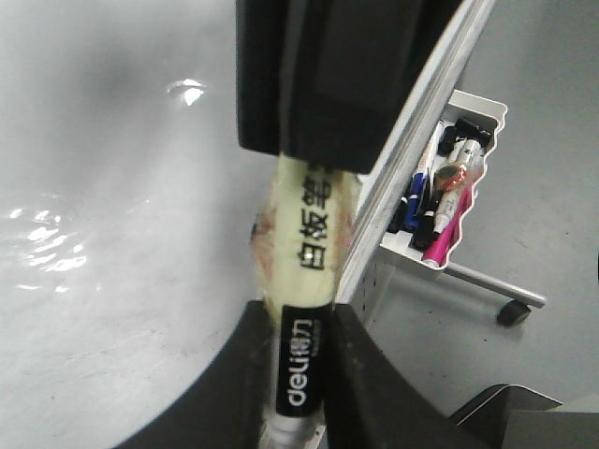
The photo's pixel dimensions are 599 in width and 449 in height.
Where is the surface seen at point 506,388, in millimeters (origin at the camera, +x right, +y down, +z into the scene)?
(425, 376, 958)

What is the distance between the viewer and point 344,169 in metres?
0.087

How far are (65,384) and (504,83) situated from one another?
158.5 cm

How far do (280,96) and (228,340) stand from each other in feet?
0.160

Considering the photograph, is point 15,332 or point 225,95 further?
point 225,95

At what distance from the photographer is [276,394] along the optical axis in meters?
0.099

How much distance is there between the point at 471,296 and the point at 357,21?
1155 mm

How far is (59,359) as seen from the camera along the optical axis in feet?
0.520

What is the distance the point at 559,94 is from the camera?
1.443m

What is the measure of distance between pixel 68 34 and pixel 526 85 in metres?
1.563

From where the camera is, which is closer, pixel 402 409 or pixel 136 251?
pixel 402 409

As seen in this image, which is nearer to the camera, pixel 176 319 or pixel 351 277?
pixel 176 319

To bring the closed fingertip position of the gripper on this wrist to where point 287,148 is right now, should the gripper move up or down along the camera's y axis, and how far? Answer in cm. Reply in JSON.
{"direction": "up", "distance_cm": 4.4}

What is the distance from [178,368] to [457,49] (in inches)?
11.26

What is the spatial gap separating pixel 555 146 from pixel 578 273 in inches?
15.41

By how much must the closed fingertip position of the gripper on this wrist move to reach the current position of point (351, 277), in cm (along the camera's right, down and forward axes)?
(2.7, 0.4, 11.9)

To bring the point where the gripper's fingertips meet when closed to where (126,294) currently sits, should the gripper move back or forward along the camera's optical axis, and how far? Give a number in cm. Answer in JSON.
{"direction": "forward", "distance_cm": 5.8}

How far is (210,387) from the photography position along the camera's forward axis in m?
0.076

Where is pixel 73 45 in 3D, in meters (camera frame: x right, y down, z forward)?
(-0.084, -0.060, 0.174)

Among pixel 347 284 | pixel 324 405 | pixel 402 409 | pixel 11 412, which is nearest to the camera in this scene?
pixel 402 409

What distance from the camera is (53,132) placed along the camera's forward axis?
0.544 feet

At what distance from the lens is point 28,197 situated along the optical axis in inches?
6.25

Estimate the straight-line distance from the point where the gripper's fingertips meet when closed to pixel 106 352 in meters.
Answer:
0.089

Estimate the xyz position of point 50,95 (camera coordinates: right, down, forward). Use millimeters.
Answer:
(-89, -39, 167)

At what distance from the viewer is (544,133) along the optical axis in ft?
4.487

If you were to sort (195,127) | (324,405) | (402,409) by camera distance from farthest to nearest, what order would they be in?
(195,127), (324,405), (402,409)

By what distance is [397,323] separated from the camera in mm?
1099
